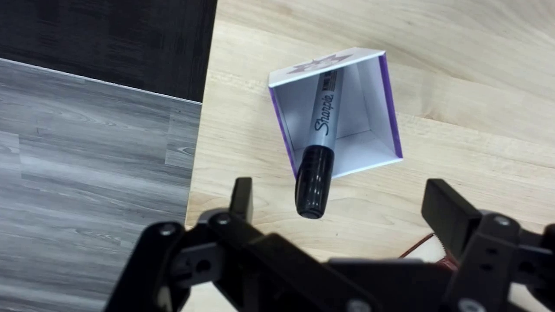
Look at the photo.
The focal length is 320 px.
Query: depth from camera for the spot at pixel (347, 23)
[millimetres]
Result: I'd say 274 millimeters.
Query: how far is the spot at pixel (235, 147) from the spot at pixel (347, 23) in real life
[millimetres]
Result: Approximately 151 millimeters.
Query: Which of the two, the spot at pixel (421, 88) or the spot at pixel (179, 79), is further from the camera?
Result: That's the spot at pixel (179, 79).
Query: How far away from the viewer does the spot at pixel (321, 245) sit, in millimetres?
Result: 354 millimeters or so.
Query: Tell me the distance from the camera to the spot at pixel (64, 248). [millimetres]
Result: It's roughly 1362 millimeters from the lens.
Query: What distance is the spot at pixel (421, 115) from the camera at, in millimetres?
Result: 304 millimeters.
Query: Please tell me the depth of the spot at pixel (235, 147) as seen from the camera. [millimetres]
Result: 312 millimeters from the camera.
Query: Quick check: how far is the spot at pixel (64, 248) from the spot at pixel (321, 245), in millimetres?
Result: Roughly 1426 millimeters.
